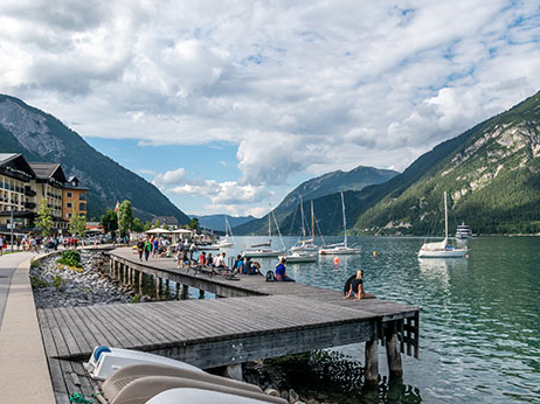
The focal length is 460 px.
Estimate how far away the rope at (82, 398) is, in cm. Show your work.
Edges: (68, 396), (93, 400)
Real size ~ 35.0 cm
Apparent size = sqrt((93 - 68)**2 + (400 - 396)**2) = 25 px
Distance from the camera = focal length * real size / apparent size = 460 * 35.0 / 25 = 644.0 cm
